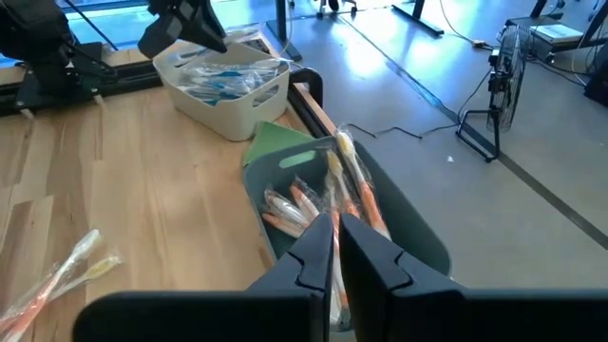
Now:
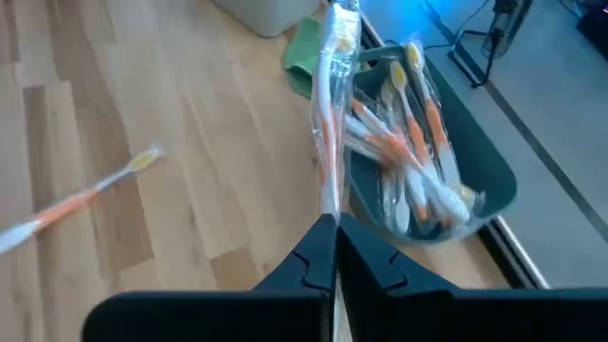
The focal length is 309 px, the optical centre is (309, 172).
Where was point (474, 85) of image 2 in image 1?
[488, 160]
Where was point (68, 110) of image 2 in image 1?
[45, 220]
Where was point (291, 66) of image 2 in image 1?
[245, 165]
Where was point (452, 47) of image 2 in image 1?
[458, 127]
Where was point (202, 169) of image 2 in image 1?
[151, 267]
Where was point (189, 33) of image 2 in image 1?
[164, 145]
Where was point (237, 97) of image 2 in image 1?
[196, 196]
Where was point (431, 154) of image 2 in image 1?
hidden
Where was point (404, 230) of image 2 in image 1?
[335, 320]
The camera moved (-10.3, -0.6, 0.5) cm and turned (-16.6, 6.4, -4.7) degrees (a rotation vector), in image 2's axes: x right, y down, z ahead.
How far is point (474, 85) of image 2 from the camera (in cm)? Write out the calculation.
Same point in image 1: (488, 160)
Lens distortion: small
Corrected for the turn = (488, 160) rotated by (16.6, -6.4, 4.7) degrees = (455, 84)
Parallax in x = 455 − 474 = -19 px
Pixels from centre = 455 − 309 = 146 px
Depth = (focal length × move right − pixels from centre × move ahead) ÷ parallax = (309 × (-10.3) − 146 × 0.5) ÷ (-19) = (-3182.7 − 73) ÷ (-19) = -3255.7 ÷ (-19) = 171.4 cm
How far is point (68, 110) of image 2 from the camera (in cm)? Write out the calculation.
Same point in image 1: (45, 220)
Lens distortion: small
Corrected for the turn = (45, 220) rotated by (16.6, -6.4, 4.7) degrees = (-23, 104)
Parallax in x = -23 − 68 = -91 px
Pixels from centre = -23 − 309 = -332 px
Depth = (focal length × move right − pixels from centre × move ahead) ÷ parallax = (309 × (-10.3) − (-332) × 0.5) ÷ (-91) = (-3182.7 − (-166)) ÷ (-91) = -3016.7 ÷ (-91) = 33.2 cm
